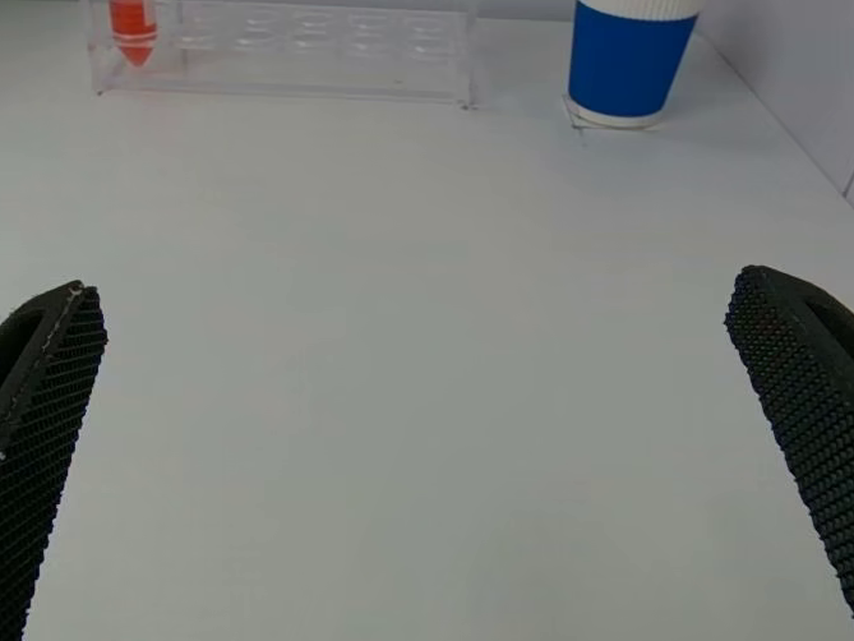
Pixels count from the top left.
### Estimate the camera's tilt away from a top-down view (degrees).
53 deg

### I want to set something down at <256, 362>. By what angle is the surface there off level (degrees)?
0 deg

